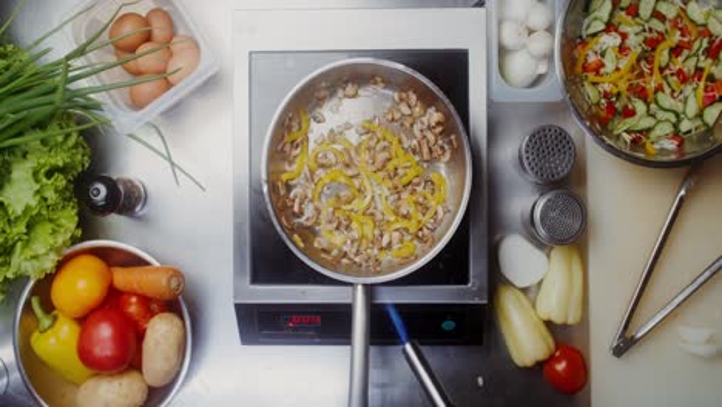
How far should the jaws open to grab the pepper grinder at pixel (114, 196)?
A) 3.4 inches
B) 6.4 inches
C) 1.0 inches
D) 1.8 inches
D
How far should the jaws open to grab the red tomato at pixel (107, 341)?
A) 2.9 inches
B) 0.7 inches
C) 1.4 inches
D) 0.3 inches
A
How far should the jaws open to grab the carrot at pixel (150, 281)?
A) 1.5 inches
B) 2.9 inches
A
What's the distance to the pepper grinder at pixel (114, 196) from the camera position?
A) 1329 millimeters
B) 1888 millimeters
A
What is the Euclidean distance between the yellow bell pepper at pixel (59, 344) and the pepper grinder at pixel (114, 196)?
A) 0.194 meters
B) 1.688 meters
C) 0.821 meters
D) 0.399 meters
A
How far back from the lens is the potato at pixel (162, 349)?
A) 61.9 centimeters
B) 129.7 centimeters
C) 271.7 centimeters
B
